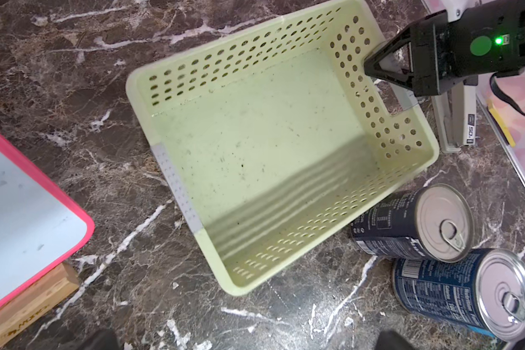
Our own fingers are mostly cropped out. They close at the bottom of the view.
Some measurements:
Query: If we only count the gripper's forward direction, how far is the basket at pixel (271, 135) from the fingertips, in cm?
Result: Approximately 28.9 cm.
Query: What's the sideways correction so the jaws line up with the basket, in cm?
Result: Right by 3.4 cm.
